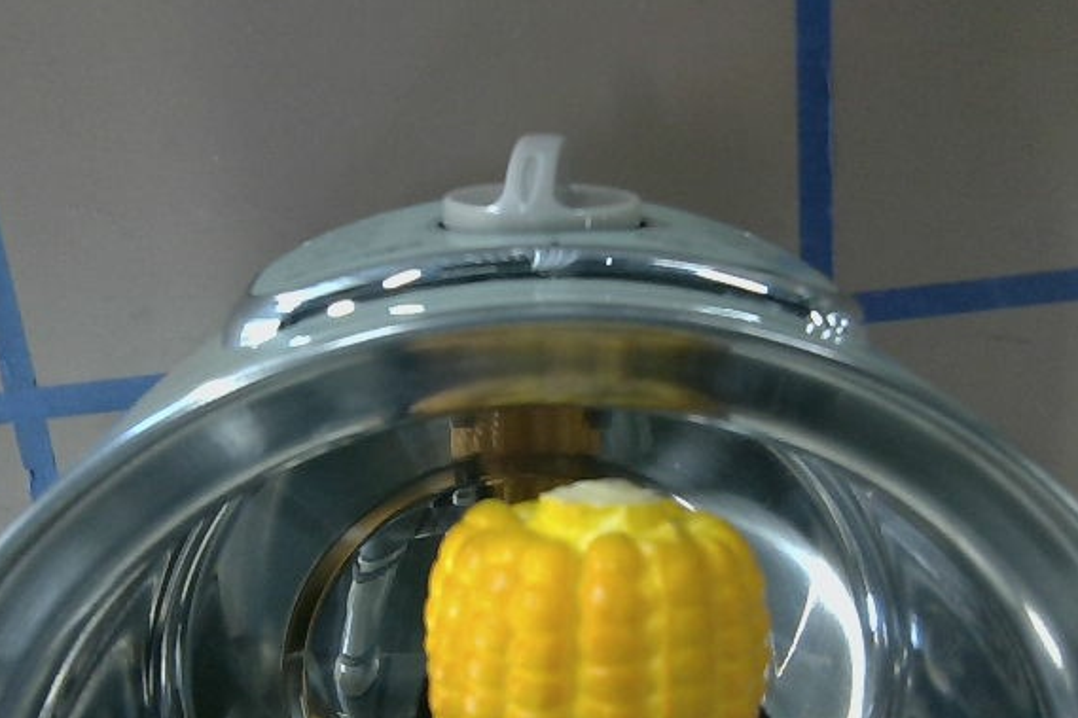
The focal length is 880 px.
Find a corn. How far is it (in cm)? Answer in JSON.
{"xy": [595, 610], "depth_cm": 12.1}
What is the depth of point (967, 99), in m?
0.25
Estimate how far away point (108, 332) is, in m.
0.26
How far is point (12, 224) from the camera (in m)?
0.25
